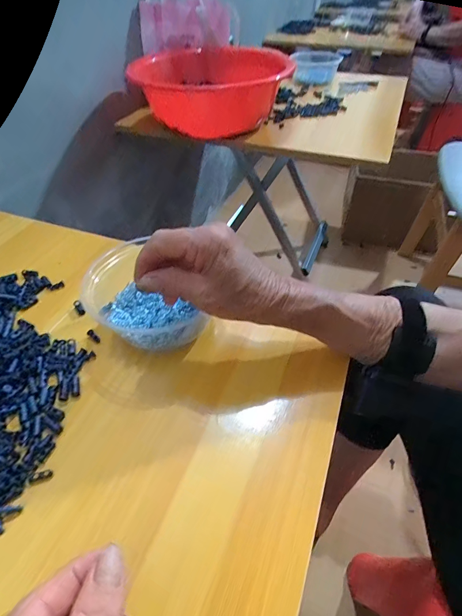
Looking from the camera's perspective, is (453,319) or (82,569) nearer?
(82,569)

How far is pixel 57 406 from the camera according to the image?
303 mm

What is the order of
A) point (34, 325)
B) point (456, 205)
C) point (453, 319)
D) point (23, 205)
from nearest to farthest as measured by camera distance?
point (453, 319)
point (34, 325)
point (23, 205)
point (456, 205)

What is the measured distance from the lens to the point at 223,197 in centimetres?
152.6

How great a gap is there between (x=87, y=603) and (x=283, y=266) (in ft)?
3.880

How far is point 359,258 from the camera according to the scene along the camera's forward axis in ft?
4.208

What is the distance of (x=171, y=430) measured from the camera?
0.940 ft

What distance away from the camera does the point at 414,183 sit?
111.3 centimetres

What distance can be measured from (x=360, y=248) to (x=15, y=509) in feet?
4.131

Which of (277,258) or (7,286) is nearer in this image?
(7,286)

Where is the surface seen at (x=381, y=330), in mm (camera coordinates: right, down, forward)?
(128, 19, 297)

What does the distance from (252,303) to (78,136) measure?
0.721 meters

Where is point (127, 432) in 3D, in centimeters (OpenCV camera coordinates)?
(-8.6, 10.4, 29.0)

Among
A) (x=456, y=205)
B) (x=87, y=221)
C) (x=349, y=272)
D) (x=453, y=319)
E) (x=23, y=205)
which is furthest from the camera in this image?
(x=349, y=272)

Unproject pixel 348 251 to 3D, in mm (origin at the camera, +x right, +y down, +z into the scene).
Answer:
(436, -208, 1289)

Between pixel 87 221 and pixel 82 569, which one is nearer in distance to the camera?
pixel 82 569

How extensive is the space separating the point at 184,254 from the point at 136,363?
0.412ft

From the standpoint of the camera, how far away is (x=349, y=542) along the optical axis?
666 millimetres

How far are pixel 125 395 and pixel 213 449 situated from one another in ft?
0.317

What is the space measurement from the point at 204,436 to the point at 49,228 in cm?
39.4

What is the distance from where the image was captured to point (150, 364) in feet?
1.090

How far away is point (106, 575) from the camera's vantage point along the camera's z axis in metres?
0.169

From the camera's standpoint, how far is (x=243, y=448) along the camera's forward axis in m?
0.274
